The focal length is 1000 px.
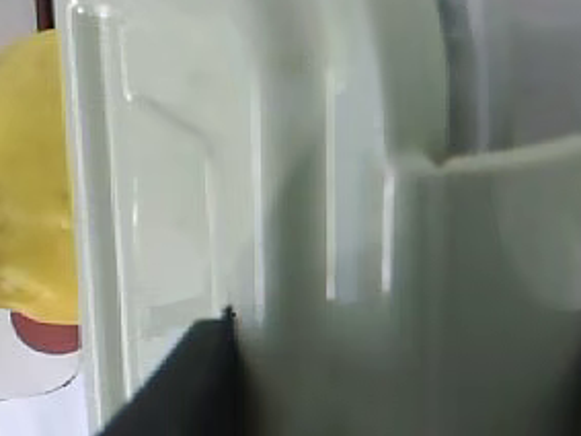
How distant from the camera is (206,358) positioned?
106mm

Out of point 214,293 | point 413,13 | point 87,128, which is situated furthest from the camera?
point 87,128

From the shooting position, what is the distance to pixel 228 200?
0.12 metres

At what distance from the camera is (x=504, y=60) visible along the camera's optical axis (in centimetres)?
9.4

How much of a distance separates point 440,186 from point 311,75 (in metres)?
0.02

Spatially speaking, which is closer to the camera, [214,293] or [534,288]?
[534,288]

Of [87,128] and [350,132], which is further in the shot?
[87,128]

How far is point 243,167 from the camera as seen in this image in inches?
4.24

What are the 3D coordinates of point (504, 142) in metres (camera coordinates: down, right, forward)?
(-0.007, 0.020, 0.095)

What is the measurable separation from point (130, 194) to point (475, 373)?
6.7 cm

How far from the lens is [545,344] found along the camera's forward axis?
0.324 feet

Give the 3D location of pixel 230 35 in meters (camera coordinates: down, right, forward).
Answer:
(-0.019, -0.006, 0.105)

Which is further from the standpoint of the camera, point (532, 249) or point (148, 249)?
point (148, 249)

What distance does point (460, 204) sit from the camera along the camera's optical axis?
0.299 ft

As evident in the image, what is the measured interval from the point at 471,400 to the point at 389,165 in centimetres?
2.5

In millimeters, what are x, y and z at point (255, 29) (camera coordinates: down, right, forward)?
(-19, -3, 100)

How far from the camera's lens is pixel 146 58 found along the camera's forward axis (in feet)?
0.43

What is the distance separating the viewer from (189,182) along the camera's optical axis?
12.8 centimetres

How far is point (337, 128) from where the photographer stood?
97mm

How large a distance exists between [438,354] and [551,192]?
1.9cm

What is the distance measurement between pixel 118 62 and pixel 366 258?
6.2 cm

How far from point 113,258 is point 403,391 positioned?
0.237ft

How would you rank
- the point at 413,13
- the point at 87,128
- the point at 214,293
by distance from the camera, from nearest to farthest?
the point at 413,13 < the point at 214,293 < the point at 87,128
